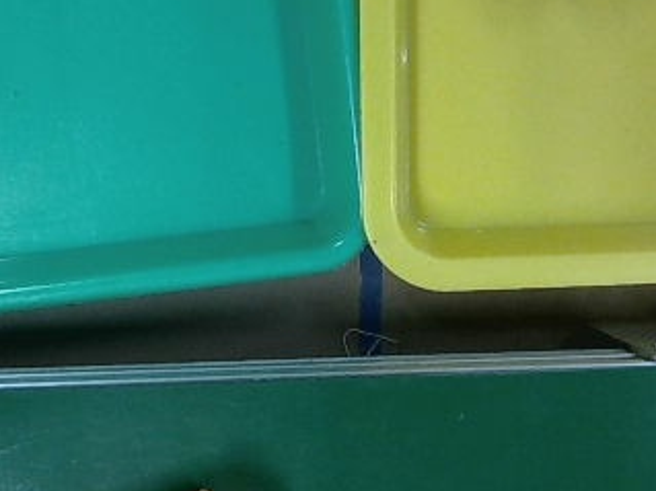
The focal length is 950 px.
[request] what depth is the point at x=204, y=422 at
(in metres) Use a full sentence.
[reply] The point at x=204, y=422 has a depth from the camera of 0.364 meters.
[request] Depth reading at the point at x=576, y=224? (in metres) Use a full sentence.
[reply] The point at x=576, y=224 has a depth from the camera of 0.437 meters.
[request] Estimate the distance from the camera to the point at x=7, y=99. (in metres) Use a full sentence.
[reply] The z-distance from the camera to the point at x=7, y=99 is 0.404 meters.
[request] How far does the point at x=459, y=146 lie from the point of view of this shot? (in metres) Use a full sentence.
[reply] From the viewpoint of this photo, the point at x=459, y=146 is 0.427 meters away.
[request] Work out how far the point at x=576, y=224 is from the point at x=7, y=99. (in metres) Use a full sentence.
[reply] The 3D distance between the point at x=576, y=224 and the point at x=7, y=99 comes to 0.258 meters.
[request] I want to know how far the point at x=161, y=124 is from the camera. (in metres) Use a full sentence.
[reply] The point at x=161, y=124 appears at a camera distance of 0.412 meters.
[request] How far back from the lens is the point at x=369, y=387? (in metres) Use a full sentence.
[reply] Looking through the camera, the point at x=369, y=387 is about 0.368 meters away.
